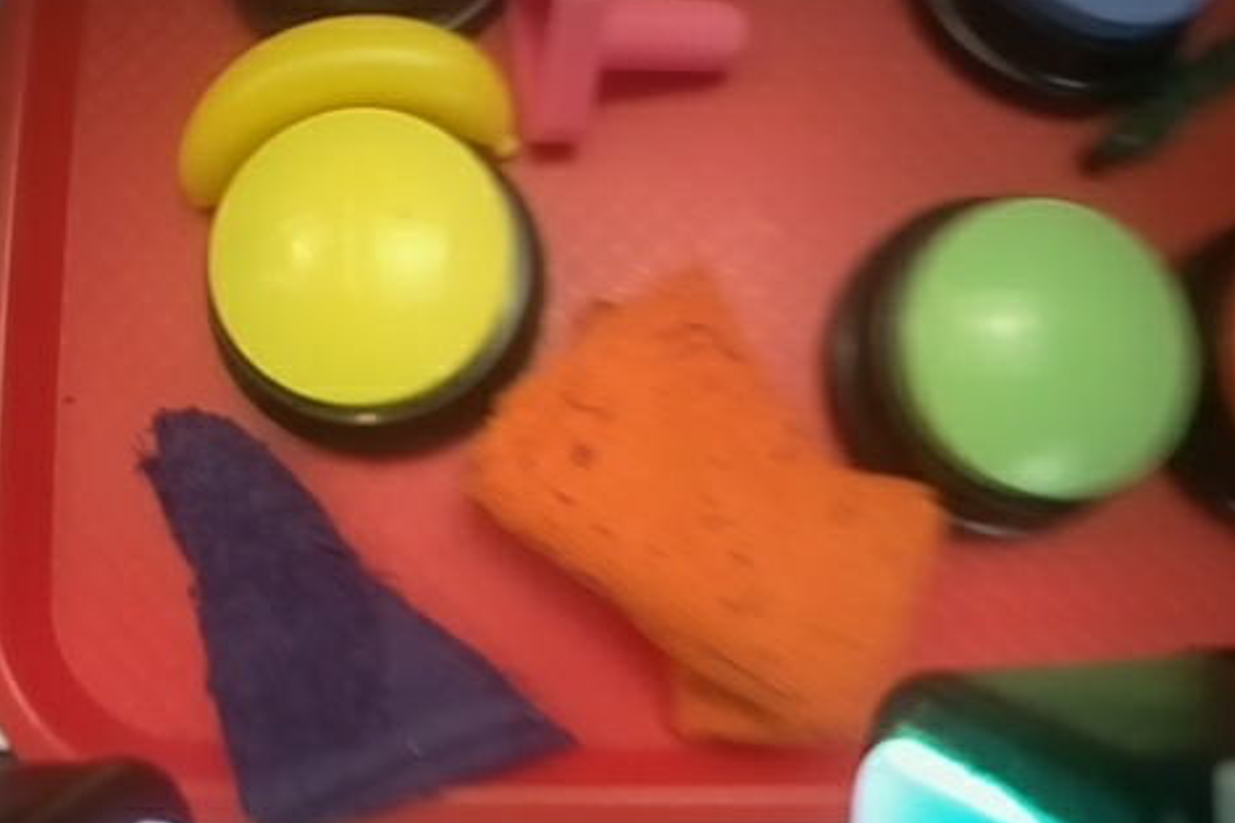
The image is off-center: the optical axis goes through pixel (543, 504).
**Question:** Tell me the coordinates of the yellow button in the camera's frame of reference, where the axes are x right, y up, z backward, in inches.
**Answer:** -1.6, 2.2, -7.6

**Question:** Hey, could you tell me where the small fuzzy dark blue-purple rag sits relative to the gripper camera? Give me x, y, z in inches, with the axes defined as x right, y up, z backward.
**Answer:** -1.7, -1.9, -8.0

